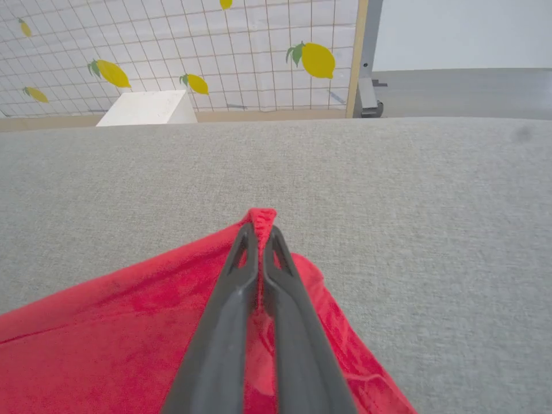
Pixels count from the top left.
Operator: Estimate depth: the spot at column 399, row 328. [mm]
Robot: Roughly 166 mm from the viewpoint.
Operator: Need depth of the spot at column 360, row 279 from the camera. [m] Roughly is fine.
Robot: Approximately 0.19 m.
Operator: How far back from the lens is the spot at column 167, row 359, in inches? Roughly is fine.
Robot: I'd say 6 in.
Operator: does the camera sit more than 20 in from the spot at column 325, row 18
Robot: Yes.
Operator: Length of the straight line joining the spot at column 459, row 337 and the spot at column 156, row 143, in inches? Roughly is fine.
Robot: I get 12 in.
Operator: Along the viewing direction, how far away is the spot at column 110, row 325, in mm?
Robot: About 158 mm.
